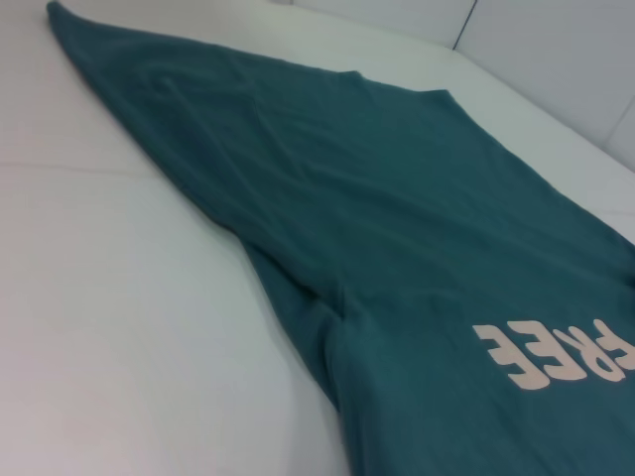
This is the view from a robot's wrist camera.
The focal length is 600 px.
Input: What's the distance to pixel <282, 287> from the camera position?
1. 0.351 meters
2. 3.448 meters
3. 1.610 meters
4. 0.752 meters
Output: 1
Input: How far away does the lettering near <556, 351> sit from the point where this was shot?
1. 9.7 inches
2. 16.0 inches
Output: 2
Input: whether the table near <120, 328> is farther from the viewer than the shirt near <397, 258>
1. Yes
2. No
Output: 2
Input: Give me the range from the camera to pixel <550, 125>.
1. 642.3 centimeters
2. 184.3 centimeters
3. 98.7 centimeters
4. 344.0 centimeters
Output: 3
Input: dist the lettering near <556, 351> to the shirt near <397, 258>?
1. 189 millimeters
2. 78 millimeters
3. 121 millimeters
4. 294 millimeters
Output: 3
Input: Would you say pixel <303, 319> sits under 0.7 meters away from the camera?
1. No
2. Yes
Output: 2
